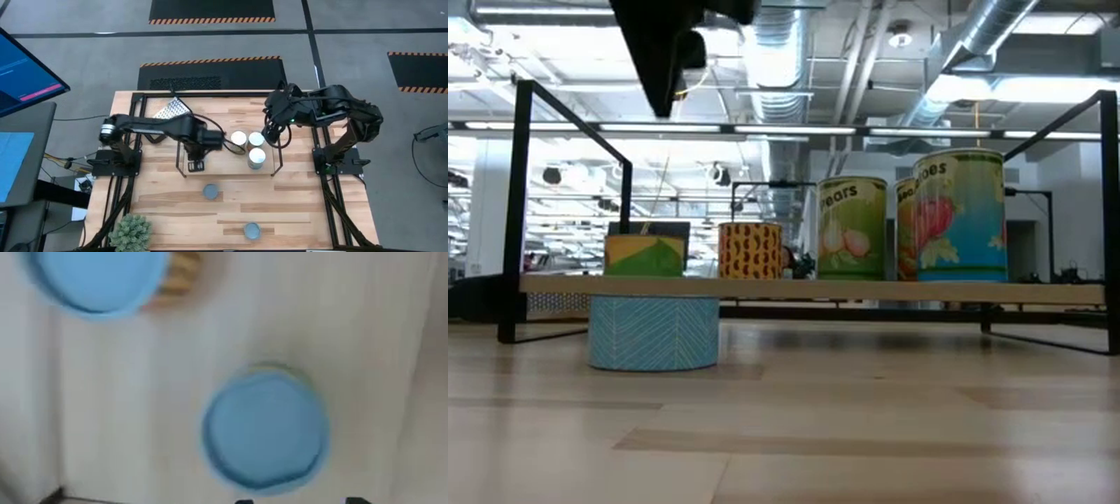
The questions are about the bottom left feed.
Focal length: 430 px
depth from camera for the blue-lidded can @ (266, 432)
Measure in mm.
Its depth is about 222 mm.

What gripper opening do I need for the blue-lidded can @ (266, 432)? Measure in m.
About 0.065 m.

